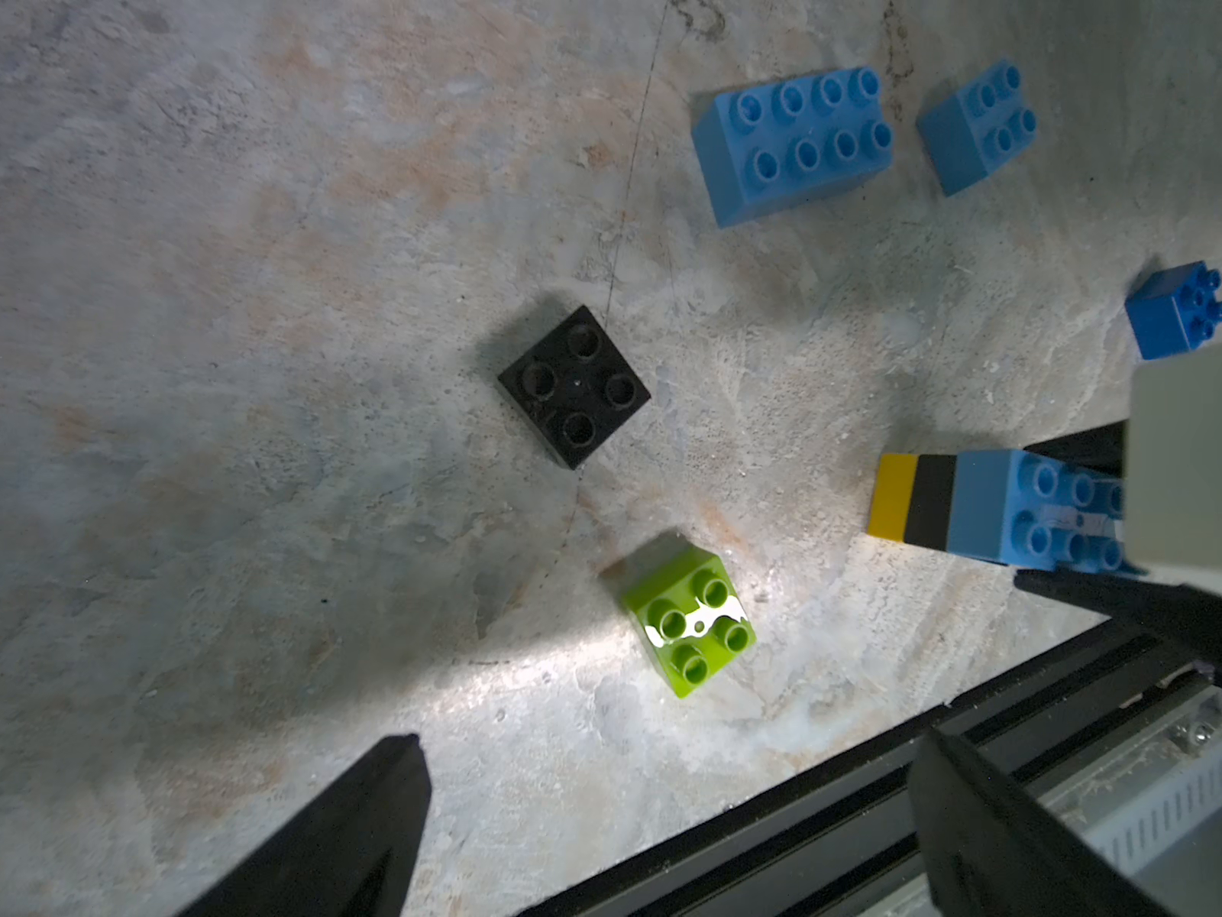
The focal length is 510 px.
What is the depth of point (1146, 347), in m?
0.262
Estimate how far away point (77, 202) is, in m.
0.122
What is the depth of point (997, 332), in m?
0.229
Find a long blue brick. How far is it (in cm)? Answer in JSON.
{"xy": [790, 141], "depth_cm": 16.7}
